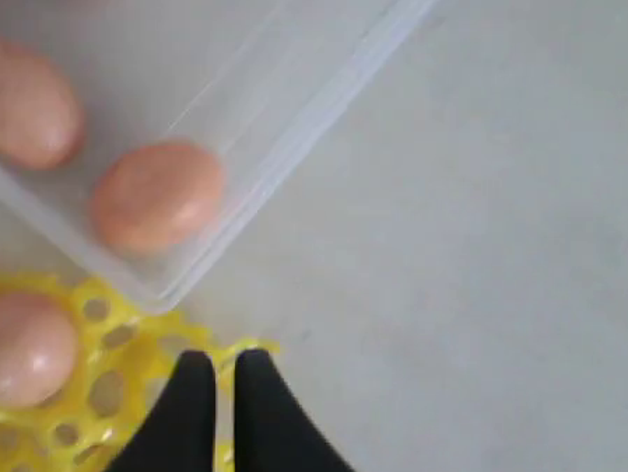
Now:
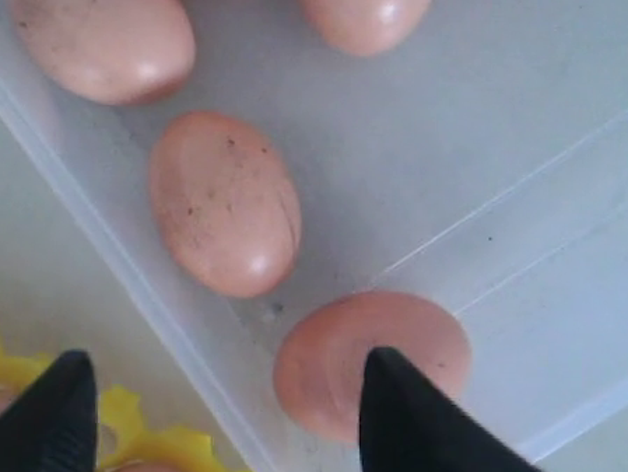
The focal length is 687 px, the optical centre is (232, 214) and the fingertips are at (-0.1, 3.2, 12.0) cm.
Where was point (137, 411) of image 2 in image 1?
out of view
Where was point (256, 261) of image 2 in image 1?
[50, 133]
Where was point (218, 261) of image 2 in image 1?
[20, 137]
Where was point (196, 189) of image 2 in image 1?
out of view
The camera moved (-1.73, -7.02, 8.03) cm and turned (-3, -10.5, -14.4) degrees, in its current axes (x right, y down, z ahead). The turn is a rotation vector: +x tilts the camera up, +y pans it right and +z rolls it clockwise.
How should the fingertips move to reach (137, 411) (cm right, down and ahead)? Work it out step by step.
In image 1: out of view, so can't triangulate
Depth by eye ≈ 20.5 cm
Right of the camera = (x - centre x) * depth / focal length = (137 - 232) * 20.5 / 687 = -2.8 cm
Down from the camera = (y - centre y) * depth / focal length = (411 - 214) * 20.5 / 687 = 5.9 cm
Offset = (right, down, depth) - fingertips = (-2.8, 5.9, 20.5) - (-0.1, 3.2, 12.0) = (-2.7, 2.7, 8.5) cm
Between the fingers? no
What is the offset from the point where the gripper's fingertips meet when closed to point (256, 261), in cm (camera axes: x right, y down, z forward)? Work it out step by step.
In image 1: (50, 133)
Lens distortion: small
Without the rotation = (50, 133) rotated by (3, 10.5, 14.4) degrees = (207, 73)
Disparity in y = 73 - 261 = -188 px
Pixels from centre = 73 - 214 = -141 px
Depth = (focal length * move down - pixels from centre * move ahead) / disparity = (687 * (-7.02) - (-141) * 8.03) / (-188) = (-4822.74 - (-1132.23)) / (-188) = -3690.51 / (-188) = 19.6 cm
Right of the camera = (x - centre x) * depth / focal length = (256 - 232) * 19.6 / 687 = 0.7 cm
Down from the camera = (y - centre y) * depth / focal length = (261 - 214) * 19.6 / 687 = 1.3 cm
Offset = (right, down, depth) - fingertips = (0.7, 1.3, 19.6) - (-0.1, 3.2, 12.0) = (0.8, -1.9, 7.6) cm
Between the fingers? no
